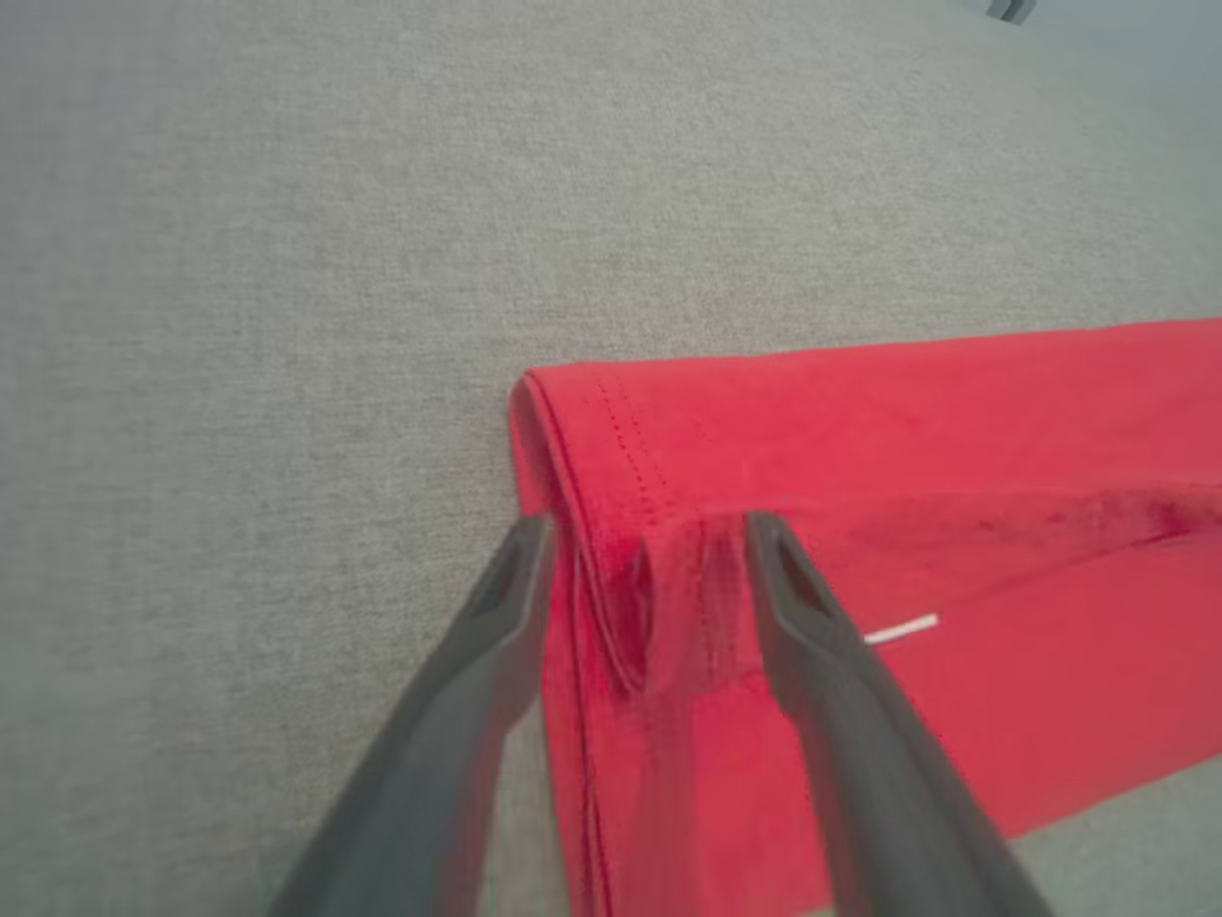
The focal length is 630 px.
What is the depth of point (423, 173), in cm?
18.0
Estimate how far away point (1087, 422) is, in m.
0.203
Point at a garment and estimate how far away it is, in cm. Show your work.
Location: (1071, 498)
Edges: (979, 339), (1035, 826)
Size in the image = √((1035 − 979)² + (826 − 339)²) = 490 px
Physical size ≈ 13.9 cm
Distance from the camera = focal length × physical size ÷ size in the image = 630 × 13.9 ÷ 490 = 17.9 cm
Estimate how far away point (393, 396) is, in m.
0.147
